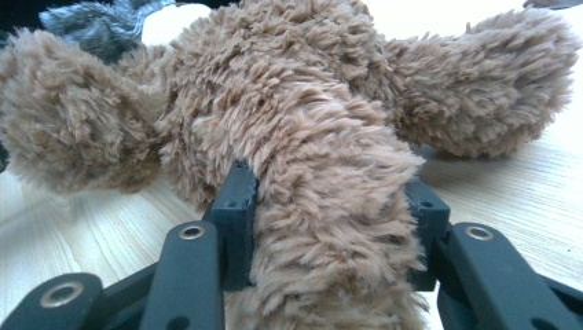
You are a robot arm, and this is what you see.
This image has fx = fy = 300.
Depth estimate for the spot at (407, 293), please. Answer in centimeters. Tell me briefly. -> 6.7 cm or so.
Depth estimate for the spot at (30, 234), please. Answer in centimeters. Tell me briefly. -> 28.4 cm or so.
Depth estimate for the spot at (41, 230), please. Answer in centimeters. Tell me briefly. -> 28.2 cm or so.
